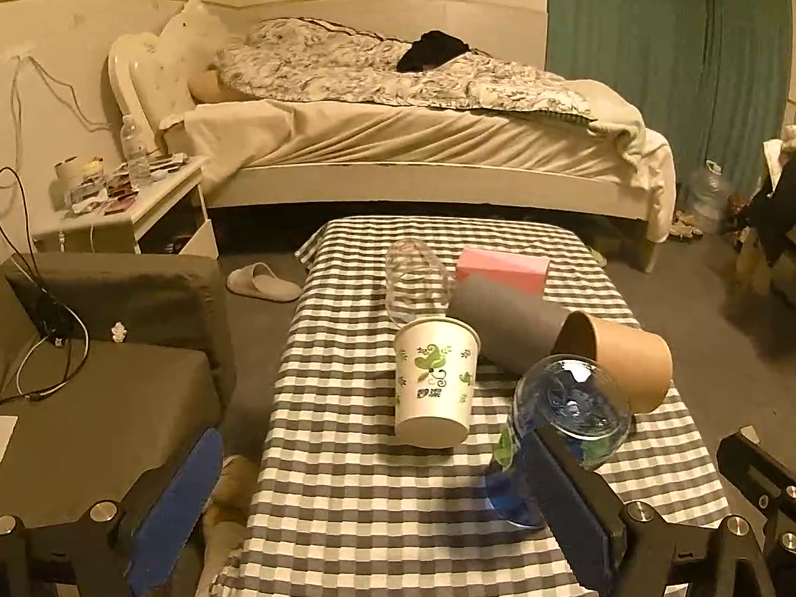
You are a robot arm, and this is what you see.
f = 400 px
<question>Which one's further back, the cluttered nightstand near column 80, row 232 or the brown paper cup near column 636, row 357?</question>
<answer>the cluttered nightstand</answer>
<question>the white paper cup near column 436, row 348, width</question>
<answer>5.7 cm</answer>
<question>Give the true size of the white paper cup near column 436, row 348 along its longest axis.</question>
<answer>9.9 cm</answer>
